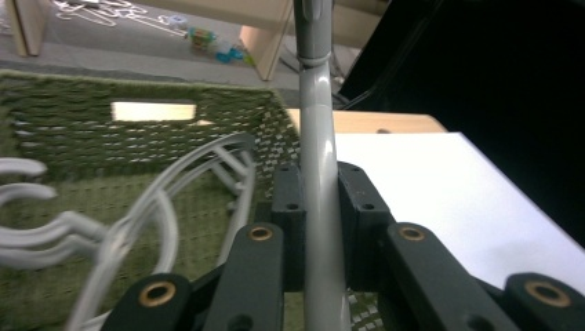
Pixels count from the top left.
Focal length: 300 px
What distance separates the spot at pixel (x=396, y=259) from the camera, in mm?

65 mm

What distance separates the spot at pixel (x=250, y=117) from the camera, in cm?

37.9 cm

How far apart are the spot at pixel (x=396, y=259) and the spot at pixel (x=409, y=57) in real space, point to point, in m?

1.607 m

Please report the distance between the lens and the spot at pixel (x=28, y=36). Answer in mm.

1309 mm

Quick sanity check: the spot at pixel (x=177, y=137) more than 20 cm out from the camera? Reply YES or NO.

YES

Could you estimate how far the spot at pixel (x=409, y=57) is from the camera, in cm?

146.9 cm

